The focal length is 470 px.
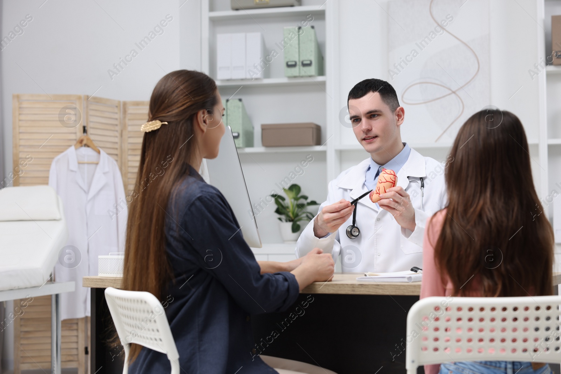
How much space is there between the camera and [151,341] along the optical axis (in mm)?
1197

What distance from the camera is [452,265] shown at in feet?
3.77

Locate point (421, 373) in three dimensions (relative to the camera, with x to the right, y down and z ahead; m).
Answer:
(0.47, 0.62, 1.59)

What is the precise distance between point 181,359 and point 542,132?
9.63 feet

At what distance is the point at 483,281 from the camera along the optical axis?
3.74 ft

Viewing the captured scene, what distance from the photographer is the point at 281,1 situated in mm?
3727

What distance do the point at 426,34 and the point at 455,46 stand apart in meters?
0.23

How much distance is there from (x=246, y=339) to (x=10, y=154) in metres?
3.32

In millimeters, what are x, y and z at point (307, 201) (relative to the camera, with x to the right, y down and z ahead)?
(216, 118, 3816)

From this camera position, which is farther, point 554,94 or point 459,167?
point 554,94

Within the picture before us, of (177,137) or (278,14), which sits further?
(278,14)

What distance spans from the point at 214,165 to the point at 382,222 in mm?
939

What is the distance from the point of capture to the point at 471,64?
3.48m

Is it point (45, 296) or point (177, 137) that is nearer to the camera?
point (177, 137)

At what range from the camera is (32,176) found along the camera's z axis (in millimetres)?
3477

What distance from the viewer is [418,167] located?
88.9 inches

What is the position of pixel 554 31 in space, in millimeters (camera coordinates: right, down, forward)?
(1816, -1029, 3146)

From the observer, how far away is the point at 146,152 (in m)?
1.34

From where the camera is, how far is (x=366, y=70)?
12.1 ft

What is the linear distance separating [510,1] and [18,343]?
428cm

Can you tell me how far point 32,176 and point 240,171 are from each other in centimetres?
257
